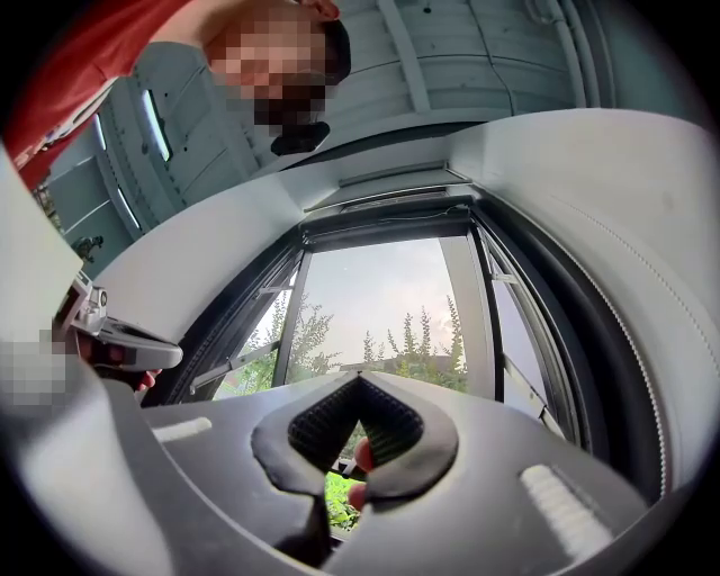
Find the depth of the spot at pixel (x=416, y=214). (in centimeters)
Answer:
55.1
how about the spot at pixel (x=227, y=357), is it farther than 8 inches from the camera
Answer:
yes
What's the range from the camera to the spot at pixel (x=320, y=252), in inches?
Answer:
29.4
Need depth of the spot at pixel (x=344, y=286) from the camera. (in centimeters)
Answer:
63.7
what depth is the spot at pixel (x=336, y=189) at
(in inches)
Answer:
44.5
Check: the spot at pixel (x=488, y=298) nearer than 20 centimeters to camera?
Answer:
no
